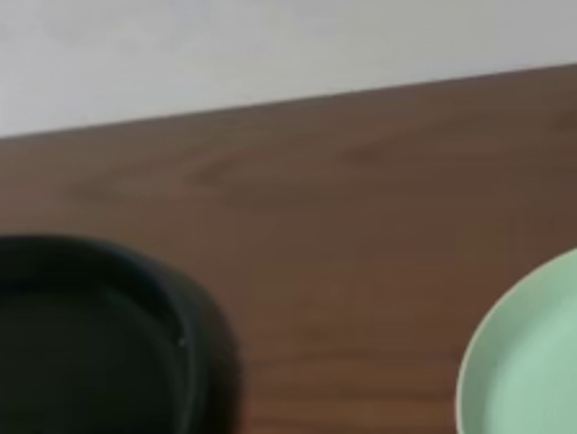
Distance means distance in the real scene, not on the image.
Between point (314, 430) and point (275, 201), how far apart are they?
0.20 m

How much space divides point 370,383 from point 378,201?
0.15m

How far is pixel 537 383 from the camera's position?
0.30 metres

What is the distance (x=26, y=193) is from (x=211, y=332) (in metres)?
0.25

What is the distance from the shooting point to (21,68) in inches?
27.17

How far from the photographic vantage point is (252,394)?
0.38 metres

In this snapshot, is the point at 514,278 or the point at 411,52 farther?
the point at 411,52

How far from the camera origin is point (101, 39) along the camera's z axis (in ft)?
2.16

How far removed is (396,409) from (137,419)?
11.2 cm

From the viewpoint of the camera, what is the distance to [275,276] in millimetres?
452

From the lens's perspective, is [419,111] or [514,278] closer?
[514,278]

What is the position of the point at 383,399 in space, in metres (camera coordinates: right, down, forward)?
(0.041, 0.076, 0.352)

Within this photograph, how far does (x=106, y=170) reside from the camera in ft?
2.06

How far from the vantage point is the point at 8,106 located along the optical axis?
2.340ft

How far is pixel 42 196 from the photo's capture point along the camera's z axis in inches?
24.22

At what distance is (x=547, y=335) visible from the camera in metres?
0.32

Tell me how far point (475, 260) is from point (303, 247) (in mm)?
101

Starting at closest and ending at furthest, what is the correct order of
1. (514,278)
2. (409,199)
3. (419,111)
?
(514,278) < (409,199) < (419,111)

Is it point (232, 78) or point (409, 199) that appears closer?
point (409, 199)

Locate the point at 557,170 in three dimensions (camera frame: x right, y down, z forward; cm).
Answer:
(15.6, -2.7, 46.5)

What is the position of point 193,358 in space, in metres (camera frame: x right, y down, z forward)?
(-0.037, 0.060, 0.375)

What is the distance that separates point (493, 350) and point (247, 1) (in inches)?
15.12

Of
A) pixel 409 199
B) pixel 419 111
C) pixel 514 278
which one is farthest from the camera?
pixel 419 111
